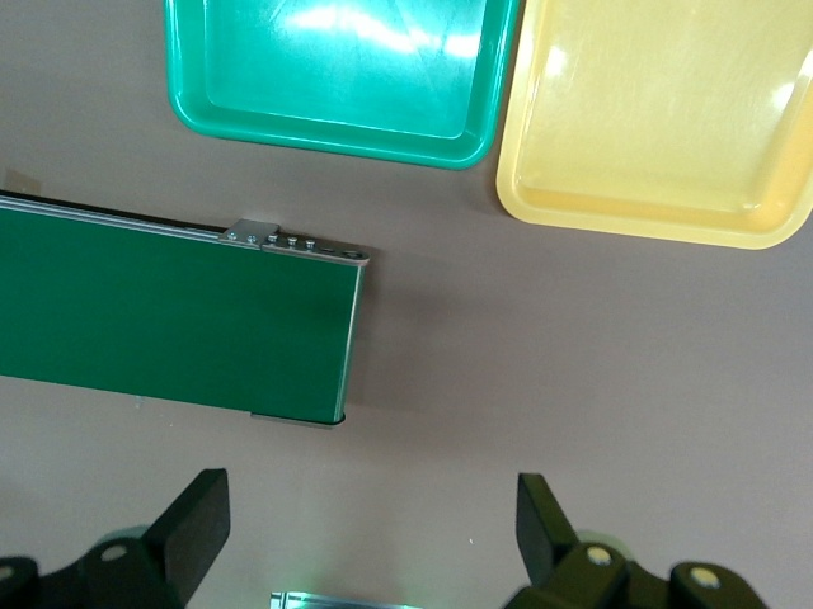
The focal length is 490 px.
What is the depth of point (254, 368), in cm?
41.5
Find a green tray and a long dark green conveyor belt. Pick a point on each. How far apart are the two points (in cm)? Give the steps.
Green tray: at (337, 76), depth: about 38.7 cm
Long dark green conveyor belt: at (165, 317), depth: about 39.6 cm
Gap in the image plane: about 23.7 cm
Depth gap = 39.6 - 38.7 = 0.9 cm
Straight-line distance = sqrt(gap in the image plane^2 + depth gap^2) = sqrt(23.7^2 + 0.9^2) = 23.7 cm
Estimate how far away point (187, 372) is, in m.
0.415
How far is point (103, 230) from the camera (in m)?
0.368
